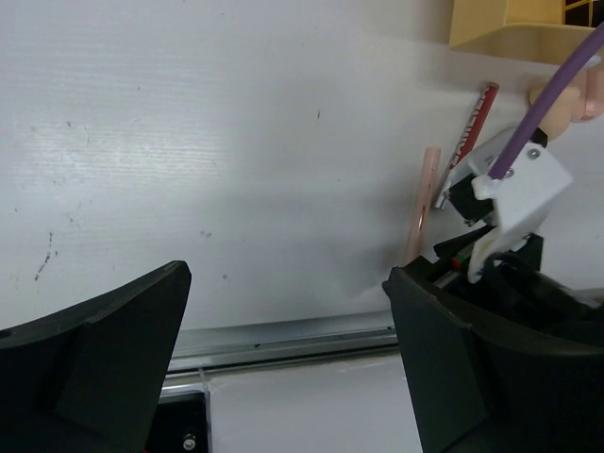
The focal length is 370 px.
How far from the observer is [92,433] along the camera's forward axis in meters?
0.084

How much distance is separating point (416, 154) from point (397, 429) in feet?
0.903

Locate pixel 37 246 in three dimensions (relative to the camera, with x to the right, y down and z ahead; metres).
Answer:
(-0.205, 0.013, 0.283)

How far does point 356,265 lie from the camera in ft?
1.139

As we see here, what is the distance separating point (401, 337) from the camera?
0.131 meters

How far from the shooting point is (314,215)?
0.332 m

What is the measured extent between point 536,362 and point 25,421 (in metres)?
0.087

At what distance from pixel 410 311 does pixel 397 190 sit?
242 millimetres

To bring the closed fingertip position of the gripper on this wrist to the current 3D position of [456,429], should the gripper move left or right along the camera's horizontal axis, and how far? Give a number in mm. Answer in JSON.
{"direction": "right", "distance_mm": 42}

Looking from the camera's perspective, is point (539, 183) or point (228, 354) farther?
point (228, 354)

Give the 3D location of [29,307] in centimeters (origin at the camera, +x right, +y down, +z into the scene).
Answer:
(-21.3, 6.0, 28.7)

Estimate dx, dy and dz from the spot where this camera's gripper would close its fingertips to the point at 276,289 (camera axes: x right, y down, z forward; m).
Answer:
(-0.017, 0.036, 0.183)

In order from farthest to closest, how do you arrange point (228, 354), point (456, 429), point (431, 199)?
point (431, 199), point (228, 354), point (456, 429)

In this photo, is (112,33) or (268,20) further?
(268,20)

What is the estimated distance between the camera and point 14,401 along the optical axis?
2.43 inches

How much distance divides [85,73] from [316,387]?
0.327 m

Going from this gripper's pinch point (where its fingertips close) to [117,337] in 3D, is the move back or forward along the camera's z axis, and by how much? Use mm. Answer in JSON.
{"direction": "back", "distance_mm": 55}

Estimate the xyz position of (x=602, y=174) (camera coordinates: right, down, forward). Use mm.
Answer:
(331, -62, 404)

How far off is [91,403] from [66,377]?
0.013m

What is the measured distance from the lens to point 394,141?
1.122ft

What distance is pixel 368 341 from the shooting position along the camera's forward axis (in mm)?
364

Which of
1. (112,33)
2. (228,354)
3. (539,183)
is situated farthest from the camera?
(228,354)

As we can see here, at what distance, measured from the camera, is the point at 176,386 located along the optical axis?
319 millimetres

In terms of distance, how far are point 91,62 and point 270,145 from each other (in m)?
0.149

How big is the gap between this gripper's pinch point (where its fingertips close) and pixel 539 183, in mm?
146

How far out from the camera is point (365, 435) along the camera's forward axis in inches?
14.35
